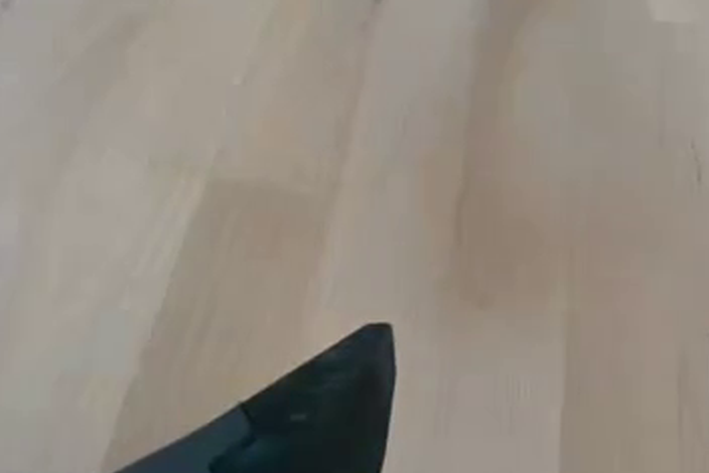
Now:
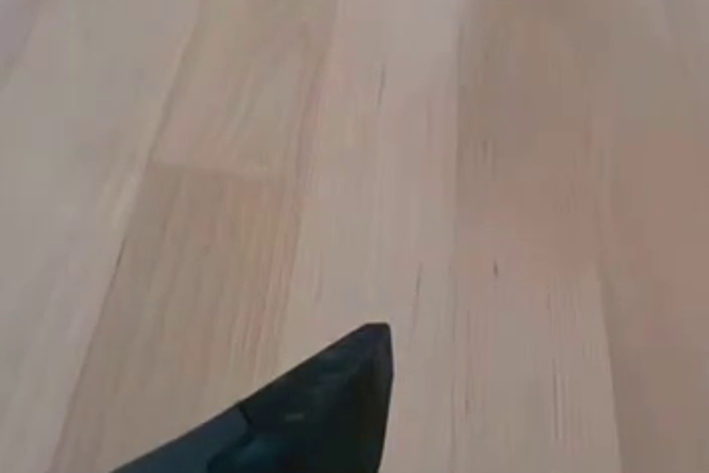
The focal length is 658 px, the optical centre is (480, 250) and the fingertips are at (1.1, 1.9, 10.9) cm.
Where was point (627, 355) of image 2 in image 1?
[580, 374]
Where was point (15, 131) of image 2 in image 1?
[104, 142]
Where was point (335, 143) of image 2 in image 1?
[362, 169]
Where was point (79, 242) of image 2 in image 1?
[150, 240]
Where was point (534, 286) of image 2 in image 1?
[510, 308]
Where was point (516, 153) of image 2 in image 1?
[509, 189]
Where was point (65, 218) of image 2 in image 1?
[140, 219]
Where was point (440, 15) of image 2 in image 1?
[459, 64]
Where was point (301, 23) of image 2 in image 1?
[343, 62]
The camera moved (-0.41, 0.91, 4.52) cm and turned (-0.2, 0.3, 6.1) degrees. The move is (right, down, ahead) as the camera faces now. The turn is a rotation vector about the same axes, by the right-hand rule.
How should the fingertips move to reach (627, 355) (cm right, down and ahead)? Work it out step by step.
Same point in image 1: (580, 374)
Lens distortion: small
Corrected for the turn = (580, 374) rotated by (0.2, -0.3, -6.1) degrees = (589, 360)
Disparity in x = 589 - 627 = -38 px
Pixels from centre = 589 - 480 = 109 px
Depth = (focal length * move right - pixels from centre * move ahead) / disparity = (658 * (-0.41) - 109 * 4.52) / (-38) = (-269.78 - 492.68) / (-38) = -762.46 / (-38) = 20.1 cm
Right of the camera = (x - centre x) * depth / focal length = (627 - 480) * 20.1 / 658 = 4.5 cm
Down from the camera = (y - centre y) * depth / focal length = (355 - 250) * 20.1 / 658 = 3.2 cm
From the fingertips = (right, down, depth) - fingertips = (4.5, 3.2, 20.1) - (1.1, 1.9, 10.9) = (3.4, 1.3, 9.2) cm
If I closed now, would that point be between the fingertips? no
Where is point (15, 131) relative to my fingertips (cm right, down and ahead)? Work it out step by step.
Same point in image 1: (104, 142)
Lens distortion: small
Corrected for the turn = (104, 142) rotated by (0.2, -0.3, -6.1) degrees = (90, 180)
Disparity in x = 90 - 15 = 75 px
Pixels from centre = 90 - 480 = -390 px
Depth = (focal length * move right - pixels from centre * move ahead) / disparity = (658 * (-0.41) - (-390) * 4.52) / 75 = (-269.78 - (-1762.8)) / 75 = 1493.02 / 75 = 19.9 cm
Right of the camera: about -14.3 cm
Down from the camera: about -3.6 cm
From the fingertips = (right, down, depth) - fingertips = (-14.3, -3.6, 19.9) - (1.1, 1.9, 10.9) = (-15.4, -5.5, 9.0) cm
If I closed now, would that point be between the fingertips? no
